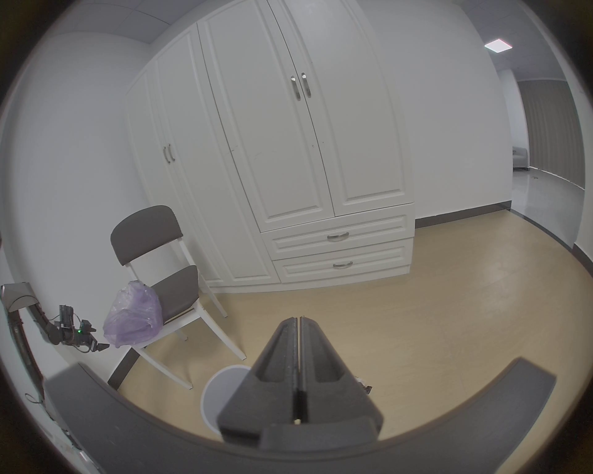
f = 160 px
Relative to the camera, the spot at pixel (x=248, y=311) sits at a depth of 952 millimeters.
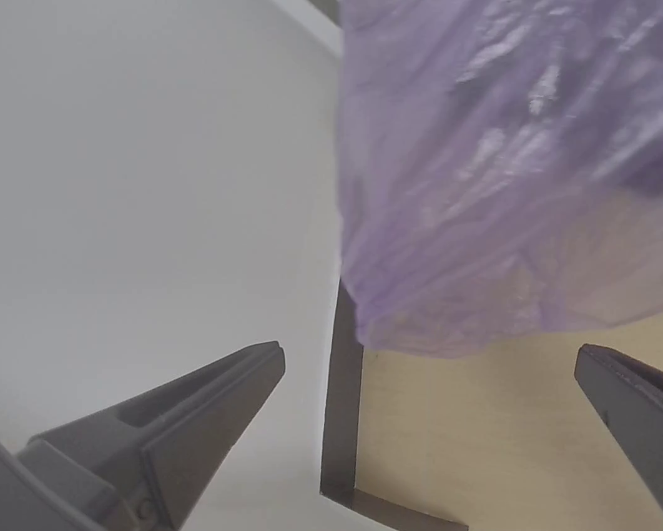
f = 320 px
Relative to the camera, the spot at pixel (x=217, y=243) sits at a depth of 618 millimeters.
